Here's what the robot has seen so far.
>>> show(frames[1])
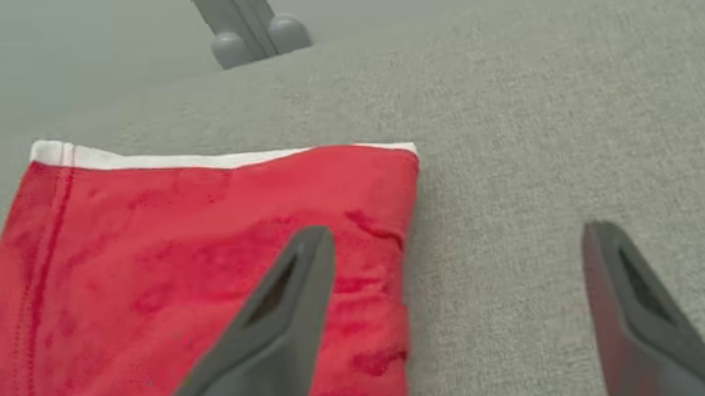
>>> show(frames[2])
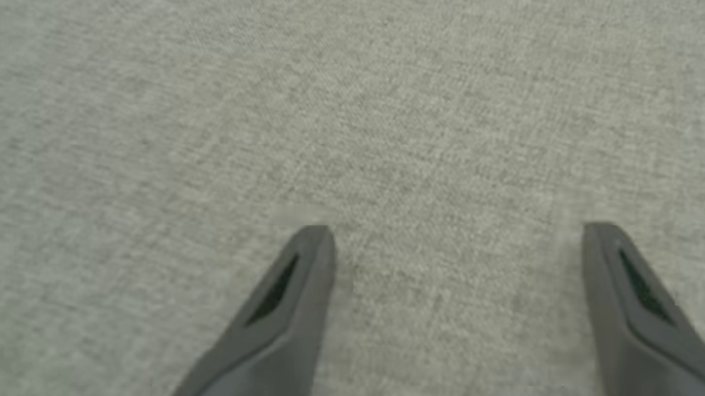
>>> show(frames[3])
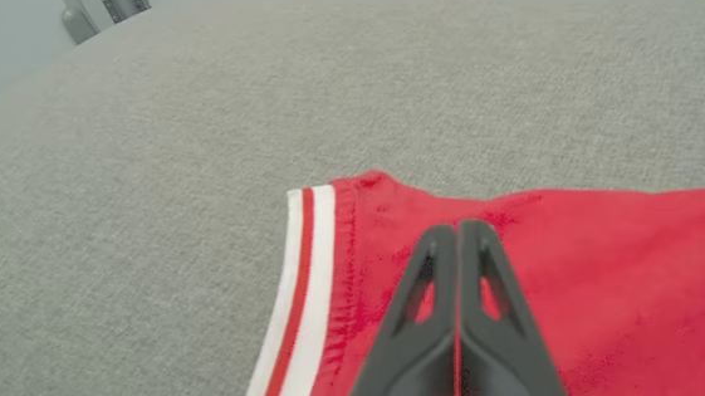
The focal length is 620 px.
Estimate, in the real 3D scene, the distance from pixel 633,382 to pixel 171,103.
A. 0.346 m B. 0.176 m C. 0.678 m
A
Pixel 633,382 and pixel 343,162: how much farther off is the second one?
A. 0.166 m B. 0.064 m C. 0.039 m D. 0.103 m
A
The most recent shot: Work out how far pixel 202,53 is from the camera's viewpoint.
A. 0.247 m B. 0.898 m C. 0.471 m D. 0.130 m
C
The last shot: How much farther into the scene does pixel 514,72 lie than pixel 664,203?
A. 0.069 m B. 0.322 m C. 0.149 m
C
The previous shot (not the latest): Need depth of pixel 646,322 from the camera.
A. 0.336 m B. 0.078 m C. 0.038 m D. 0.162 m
B
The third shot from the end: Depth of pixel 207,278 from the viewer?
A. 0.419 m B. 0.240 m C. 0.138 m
B
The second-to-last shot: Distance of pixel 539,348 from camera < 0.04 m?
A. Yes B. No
B
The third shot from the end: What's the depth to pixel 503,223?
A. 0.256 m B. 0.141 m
A
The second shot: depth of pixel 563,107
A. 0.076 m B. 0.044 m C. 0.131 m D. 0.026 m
C
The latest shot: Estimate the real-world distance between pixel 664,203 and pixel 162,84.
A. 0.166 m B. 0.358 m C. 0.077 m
B
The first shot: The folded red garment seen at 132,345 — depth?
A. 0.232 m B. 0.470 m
A
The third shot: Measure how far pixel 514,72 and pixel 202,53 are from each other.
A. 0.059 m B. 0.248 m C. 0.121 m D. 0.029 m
B
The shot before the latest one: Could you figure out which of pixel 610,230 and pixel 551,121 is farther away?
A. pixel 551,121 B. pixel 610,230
A
